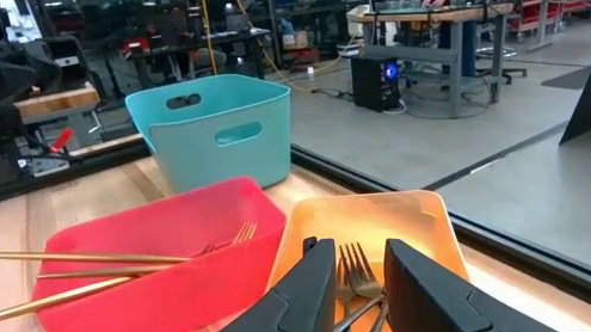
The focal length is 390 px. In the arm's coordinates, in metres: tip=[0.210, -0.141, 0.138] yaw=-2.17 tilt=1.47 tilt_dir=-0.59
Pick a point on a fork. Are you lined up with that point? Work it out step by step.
Fork: pixel (345, 293)
Spot straight below the gripper: below the image
Error right in the image ≈ -0.014 m
Error up in the image ≈ 0.137 m
Image right, in the arm's axes = (cos(yaw), sin(yaw)) = (cos(-2.17), sin(-2.17)) = (-0.564, -0.826)
Image up, in the arm's axes = (-sin(yaw), cos(yaw)) = (0.826, -0.564)
Move = error right × image right + error up × image up = -0.014 × (-0.564, -0.826) + 0.137 × (0.826, -0.564) = (0.121, -0.066) m
Goal = tip + move = (0.210, -0.141) + (0.121, -0.066) = (0.331, -0.207) m
Length of the move = √(0.121² + (-0.066)²) = 0.138 m
Lined up (within 0.02 m)? 0.138 ≥ 0.02, so no
